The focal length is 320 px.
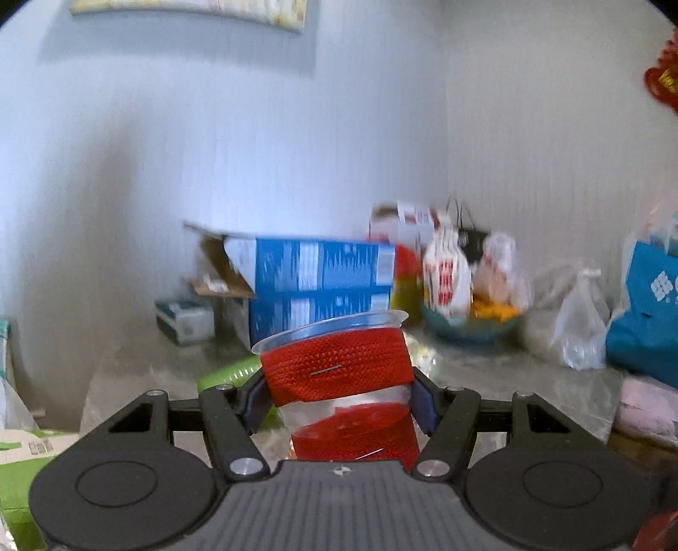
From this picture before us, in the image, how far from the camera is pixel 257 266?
1.669 ft

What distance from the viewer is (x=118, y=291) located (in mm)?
591

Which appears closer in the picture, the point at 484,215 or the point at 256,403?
the point at 256,403

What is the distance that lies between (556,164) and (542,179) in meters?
0.077

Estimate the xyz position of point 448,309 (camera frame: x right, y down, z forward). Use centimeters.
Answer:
(21.7, 2.2, 60.6)

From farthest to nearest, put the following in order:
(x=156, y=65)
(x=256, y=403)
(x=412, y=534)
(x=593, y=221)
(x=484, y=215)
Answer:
(x=484, y=215), (x=593, y=221), (x=156, y=65), (x=256, y=403), (x=412, y=534)

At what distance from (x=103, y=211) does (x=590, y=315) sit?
1.083 metres

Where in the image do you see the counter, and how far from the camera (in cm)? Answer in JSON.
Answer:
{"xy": [487, 373], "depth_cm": 49.5}

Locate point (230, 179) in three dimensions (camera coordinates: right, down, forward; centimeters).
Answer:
(-26.5, -29.2, 70.3)

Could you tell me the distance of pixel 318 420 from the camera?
11.5cm

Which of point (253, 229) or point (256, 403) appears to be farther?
point (253, 229)

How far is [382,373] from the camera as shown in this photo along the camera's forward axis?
11.8 cm

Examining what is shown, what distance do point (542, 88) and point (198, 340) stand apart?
4.211 ft

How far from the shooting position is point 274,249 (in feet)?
1.699

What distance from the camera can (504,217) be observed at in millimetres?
977

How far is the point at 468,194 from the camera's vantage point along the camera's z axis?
3.559 ft

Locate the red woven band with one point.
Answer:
(337, 366)

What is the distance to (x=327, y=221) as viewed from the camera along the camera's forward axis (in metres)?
0.884

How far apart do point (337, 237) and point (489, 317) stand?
0.501 m

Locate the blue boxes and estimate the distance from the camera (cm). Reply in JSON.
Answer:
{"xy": [318, 279], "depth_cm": 58.0}
